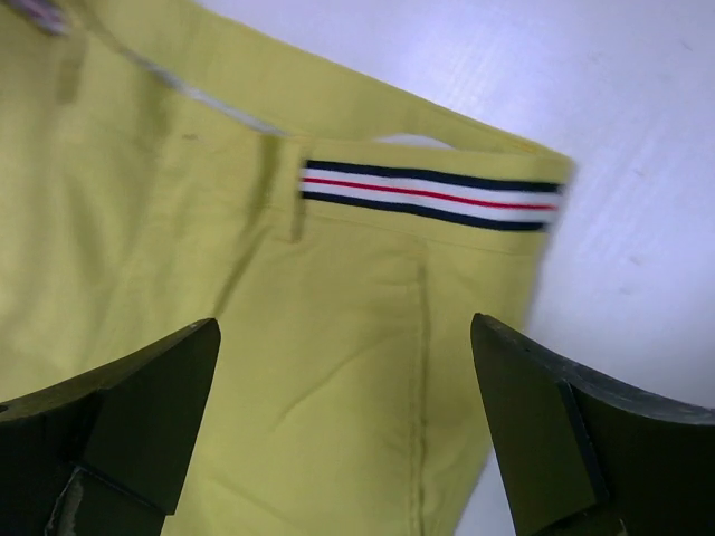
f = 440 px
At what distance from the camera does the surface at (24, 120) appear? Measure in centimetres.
32.4
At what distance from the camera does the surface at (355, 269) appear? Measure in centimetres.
21.9
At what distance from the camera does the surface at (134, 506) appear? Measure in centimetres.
9.5
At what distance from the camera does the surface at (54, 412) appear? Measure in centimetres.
7.4
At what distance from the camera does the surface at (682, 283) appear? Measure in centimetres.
16.7
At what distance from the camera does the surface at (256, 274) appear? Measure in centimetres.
23.8
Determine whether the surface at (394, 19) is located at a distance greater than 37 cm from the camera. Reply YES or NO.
NO
